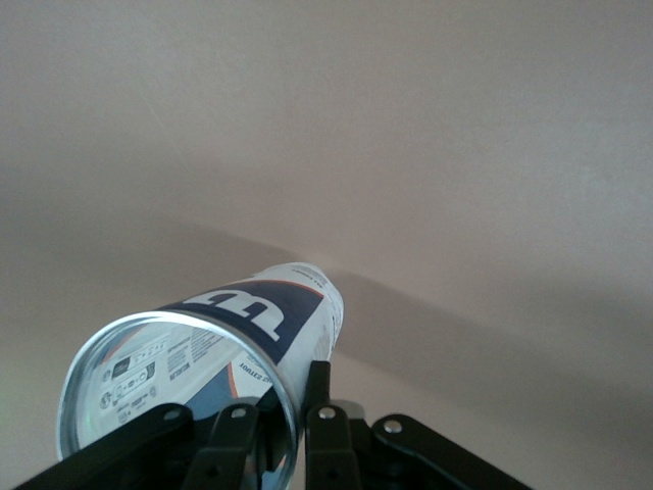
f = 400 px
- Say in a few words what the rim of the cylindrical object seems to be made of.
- Shiny silver metal
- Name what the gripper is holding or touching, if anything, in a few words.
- A white and blue labelled can
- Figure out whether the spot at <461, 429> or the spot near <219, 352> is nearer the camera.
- The spot near <219, 352>, by the look of it.
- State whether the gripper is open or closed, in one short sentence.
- The gripper is nearly closed, with one finger inside the can and the other outside it.
